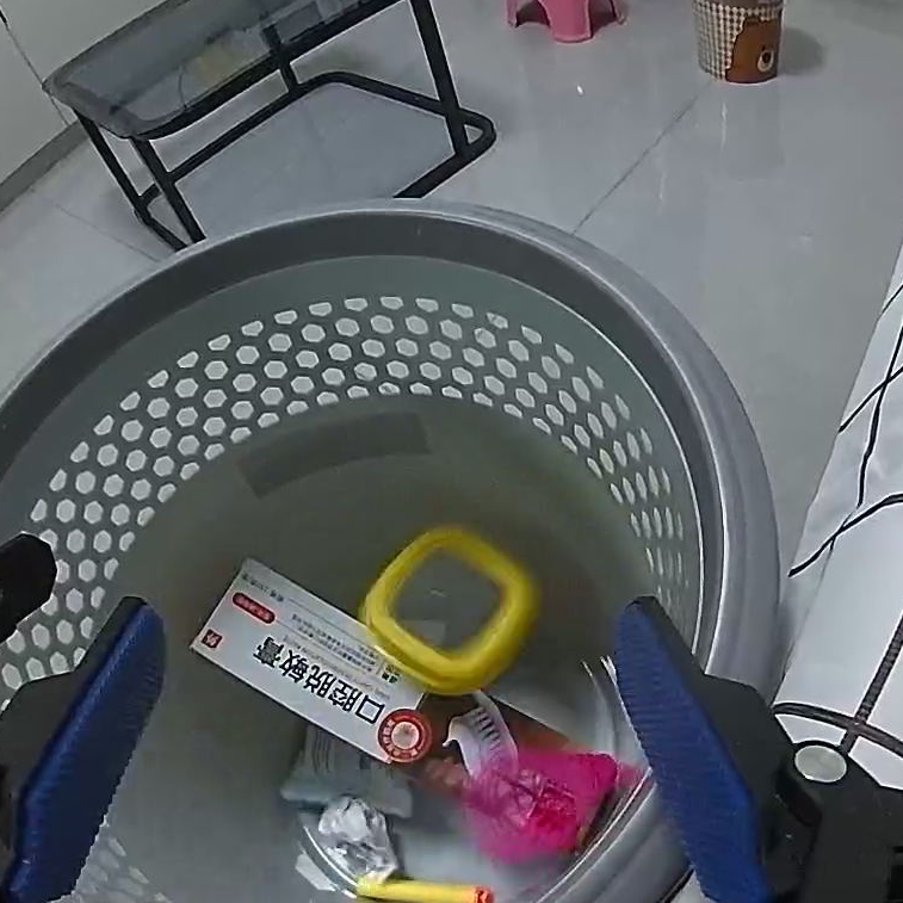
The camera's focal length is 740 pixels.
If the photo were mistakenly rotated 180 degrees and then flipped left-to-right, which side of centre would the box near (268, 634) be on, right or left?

left

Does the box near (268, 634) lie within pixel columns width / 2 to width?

no

